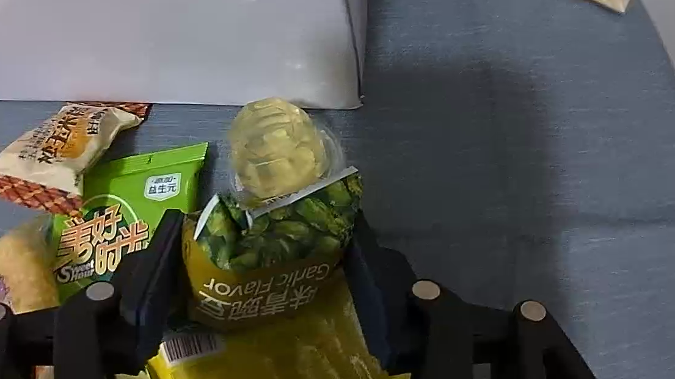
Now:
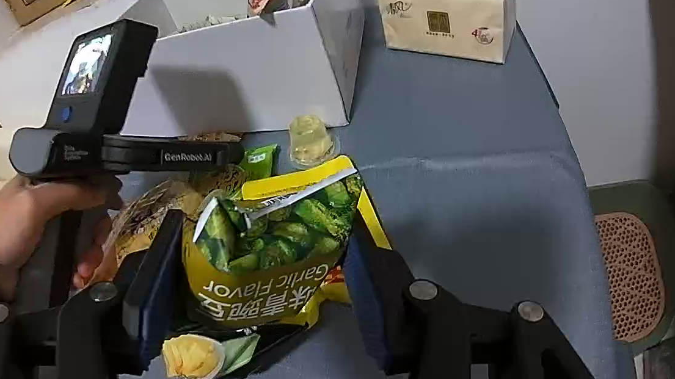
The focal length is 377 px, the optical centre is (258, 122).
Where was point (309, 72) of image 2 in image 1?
[280, 2]
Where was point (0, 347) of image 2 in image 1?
on the gripper
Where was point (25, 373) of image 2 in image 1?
on the gripper
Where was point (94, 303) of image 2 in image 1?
on the gripper
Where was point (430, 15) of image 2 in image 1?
out of view
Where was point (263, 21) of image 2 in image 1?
out of view
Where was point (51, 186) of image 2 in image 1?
out of view
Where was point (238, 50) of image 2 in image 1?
out of view
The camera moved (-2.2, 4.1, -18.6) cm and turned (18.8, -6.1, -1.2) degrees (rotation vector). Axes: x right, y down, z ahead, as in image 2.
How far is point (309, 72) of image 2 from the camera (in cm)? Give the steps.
Same point in image 1: (280, 2)
Lens distortion: small
With the camera's turn undone = (280, 2) rotated by (-18.8, 6.1, 1.2) degrees = (320, 130)
Parallax in y = 130 - 72 = 58 px
Pixels from centre = 130 - 122 = 8 px
Depth = (focal length * move down - pixels from centre * move ahead) / parallax = (377 * 4.1 - 8 * (-18.6)) / 58 = (1545.7 - (-148.8)) / 58 = 1694.5 / 58 = 29.2 cm
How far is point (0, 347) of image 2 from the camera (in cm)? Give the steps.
Same point in image 1: it moves with the camera, so can't triangulate
Depth by eye ~ 5.2 cm
